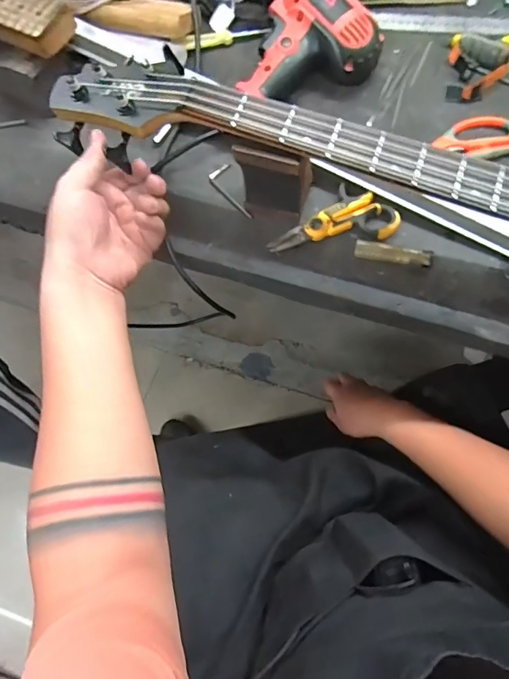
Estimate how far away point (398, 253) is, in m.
0.434
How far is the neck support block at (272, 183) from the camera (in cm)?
42.6
